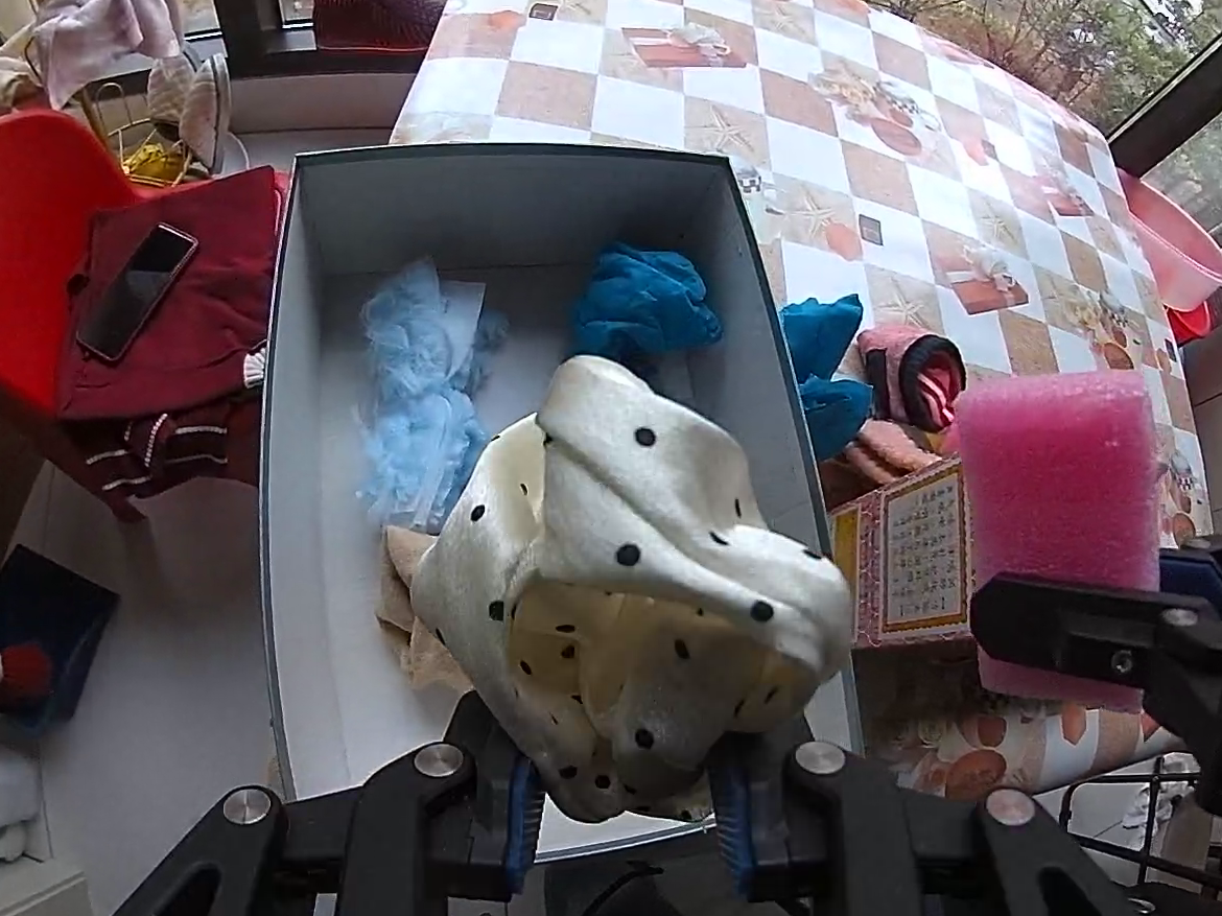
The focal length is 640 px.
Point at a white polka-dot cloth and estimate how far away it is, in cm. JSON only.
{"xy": [632, 580], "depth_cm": 6.7}
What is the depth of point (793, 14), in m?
0.479
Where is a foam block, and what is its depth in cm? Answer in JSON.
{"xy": [1060, 517], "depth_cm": 10.5}
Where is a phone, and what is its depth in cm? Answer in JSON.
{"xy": [136, 292], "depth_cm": 50.9}
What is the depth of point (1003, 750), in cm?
32.9
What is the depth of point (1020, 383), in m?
0.110
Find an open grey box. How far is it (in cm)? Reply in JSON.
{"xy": [527, 183], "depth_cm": 27.8}
